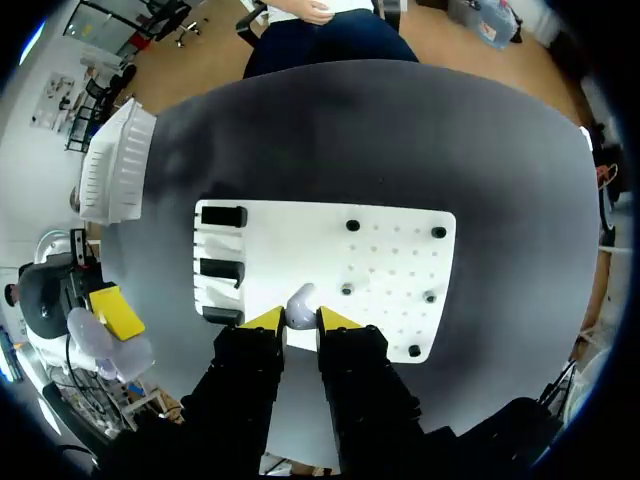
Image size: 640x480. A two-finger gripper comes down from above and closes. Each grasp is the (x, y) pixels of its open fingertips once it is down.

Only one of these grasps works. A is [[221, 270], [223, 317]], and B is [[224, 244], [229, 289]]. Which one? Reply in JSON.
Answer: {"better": "B", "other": "finger_hits_object"}

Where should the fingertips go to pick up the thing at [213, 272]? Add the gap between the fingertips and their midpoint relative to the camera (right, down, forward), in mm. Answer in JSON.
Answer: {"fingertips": [[228, 284], [229, 250]], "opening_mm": 41, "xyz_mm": [-90, 39, 226]}

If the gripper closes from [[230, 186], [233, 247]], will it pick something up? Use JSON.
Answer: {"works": true}

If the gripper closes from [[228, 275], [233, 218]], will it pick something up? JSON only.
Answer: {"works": false, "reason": "finger_hits_object"}

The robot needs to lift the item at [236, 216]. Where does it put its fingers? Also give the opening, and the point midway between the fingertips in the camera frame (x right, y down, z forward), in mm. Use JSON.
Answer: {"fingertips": [[228, 235], [231, 197]], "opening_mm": 42, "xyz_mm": [-87, -19, 225]}

